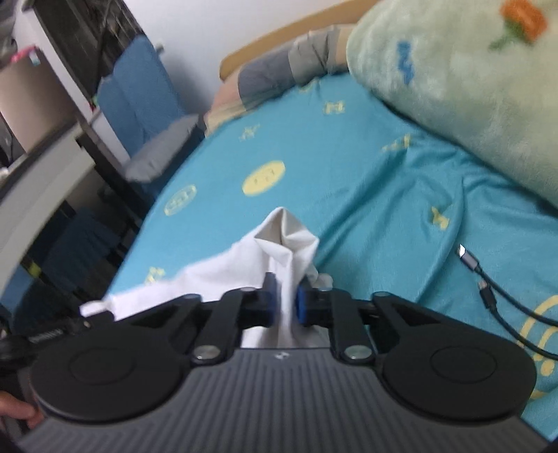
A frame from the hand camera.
Work out how far the spot at (x=153, y=185) is from the camera's viewpoint. Reply in plain English.
Answer: Looks like 33.3 in.
camera to the spot at (x=159, y=270) distance pls
Reply in plain English.
Answer: Maybe 13.0 in.
How much deeper does the spot at (x=85, y=96) sit in the image than the spot at (x=206, y=213)? Reply in plain English.
Answer: It's 39.3 in farther away.
What's the range from the camera to the spot at (x=461, y=271)? Reply in plain English.
Answer: That's 6.0 in.
Say whether the spot at (x=466, y=139) is located less than 3.9 in from the camera that shot this. Yes or no?
Answer: no
What distance is the spot at (x=175, y=335) from the camera at? Reply in plain English.
Answer: I'd estimate 2.5 in.
